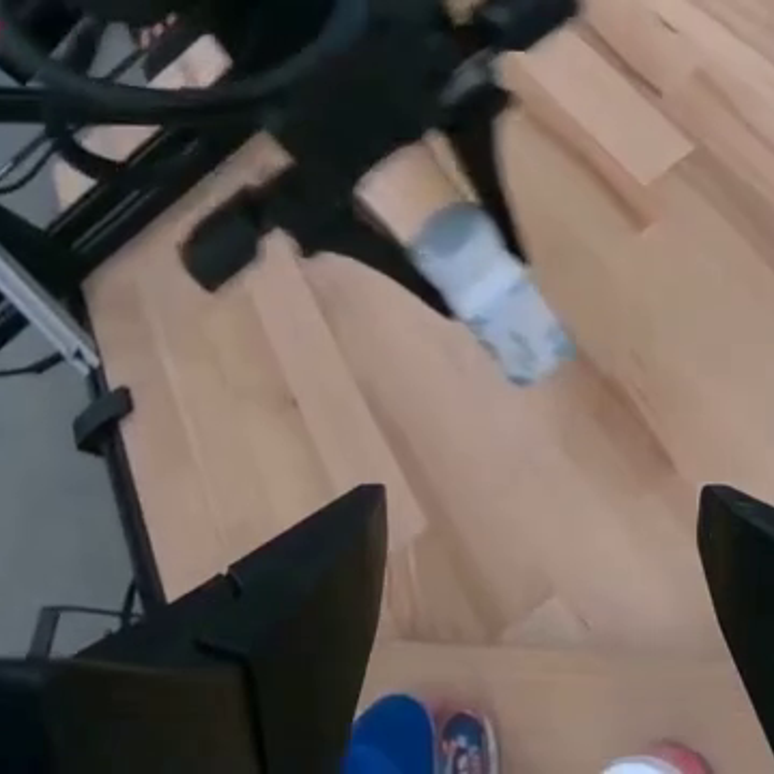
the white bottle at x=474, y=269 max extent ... 91mm
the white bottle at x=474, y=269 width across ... 34mm
